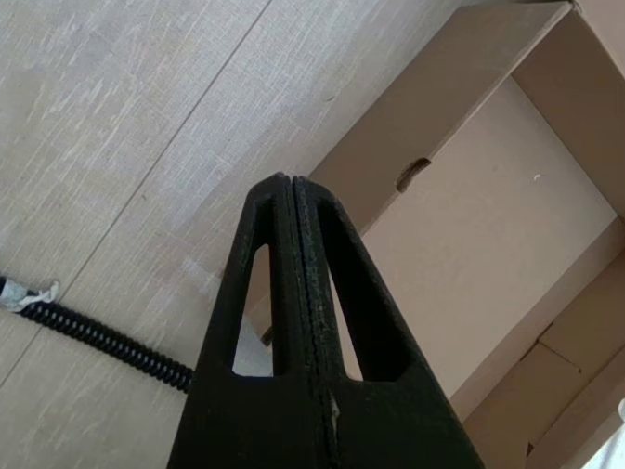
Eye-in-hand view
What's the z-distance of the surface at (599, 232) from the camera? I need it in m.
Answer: Around 0.551 m.
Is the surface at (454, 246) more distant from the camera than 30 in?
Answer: no
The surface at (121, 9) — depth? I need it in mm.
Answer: Somewhere near 318 mm.
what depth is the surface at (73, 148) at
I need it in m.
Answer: 0.334 m.
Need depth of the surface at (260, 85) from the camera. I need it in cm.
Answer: Its depth is about 37.1 cm.
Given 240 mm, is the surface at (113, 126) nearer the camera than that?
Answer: no
